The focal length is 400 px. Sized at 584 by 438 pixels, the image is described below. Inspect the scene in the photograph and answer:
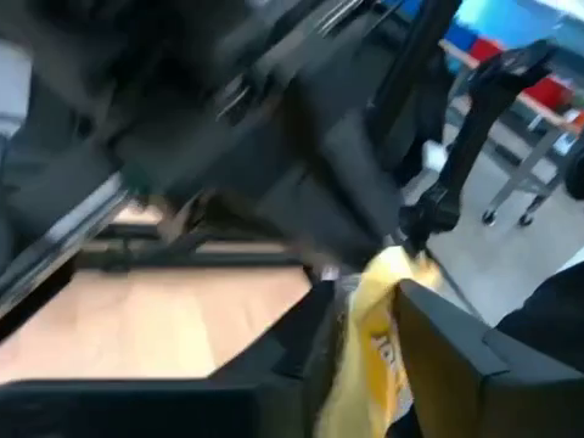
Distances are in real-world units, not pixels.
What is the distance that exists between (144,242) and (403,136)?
145.5cm

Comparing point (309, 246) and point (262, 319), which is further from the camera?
point (262, 319)

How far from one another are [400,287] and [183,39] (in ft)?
0.260

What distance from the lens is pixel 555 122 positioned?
116.93 inches

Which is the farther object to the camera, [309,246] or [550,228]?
[550,228]

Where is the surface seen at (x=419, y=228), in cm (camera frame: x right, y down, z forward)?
(24.7, 1.8, 74.7)

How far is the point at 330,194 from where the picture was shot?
0.118m

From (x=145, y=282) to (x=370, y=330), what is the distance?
0.478 meters

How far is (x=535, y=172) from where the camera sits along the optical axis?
3.730m

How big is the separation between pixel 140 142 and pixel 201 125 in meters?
0.015

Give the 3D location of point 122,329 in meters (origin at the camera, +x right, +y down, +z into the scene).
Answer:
(-0.193, 0.126, 0.466)

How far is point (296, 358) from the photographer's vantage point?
6.4cm

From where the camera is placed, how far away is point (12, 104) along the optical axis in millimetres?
2103

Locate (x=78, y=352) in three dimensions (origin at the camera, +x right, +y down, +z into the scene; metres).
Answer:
(-0.222, 0.139, 0.428)

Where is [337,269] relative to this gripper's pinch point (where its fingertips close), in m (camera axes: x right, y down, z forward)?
(-0.005, -0.004, 0.018)

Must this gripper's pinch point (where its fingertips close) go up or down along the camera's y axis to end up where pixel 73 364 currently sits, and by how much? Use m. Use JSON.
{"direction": "down", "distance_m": 0.128}

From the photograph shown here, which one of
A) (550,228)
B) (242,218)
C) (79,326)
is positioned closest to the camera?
(242,218)

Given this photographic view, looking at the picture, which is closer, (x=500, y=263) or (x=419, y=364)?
(x=419, y=364)

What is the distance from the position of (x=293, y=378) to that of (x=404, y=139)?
71.51 inches

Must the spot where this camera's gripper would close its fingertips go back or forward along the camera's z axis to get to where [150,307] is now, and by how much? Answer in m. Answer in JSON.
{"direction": "forward", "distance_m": 0.394}

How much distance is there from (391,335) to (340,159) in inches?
2.03

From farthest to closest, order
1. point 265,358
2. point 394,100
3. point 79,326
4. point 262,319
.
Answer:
point 262,319, point 394,100, point 79,326, point 265,358

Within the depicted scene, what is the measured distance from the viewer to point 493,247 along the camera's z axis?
314.0 cm

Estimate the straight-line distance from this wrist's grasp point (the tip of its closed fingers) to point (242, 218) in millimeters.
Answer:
40

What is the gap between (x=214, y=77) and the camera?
9.9 cm

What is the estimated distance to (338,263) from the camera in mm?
122

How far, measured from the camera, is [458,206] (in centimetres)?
70.8
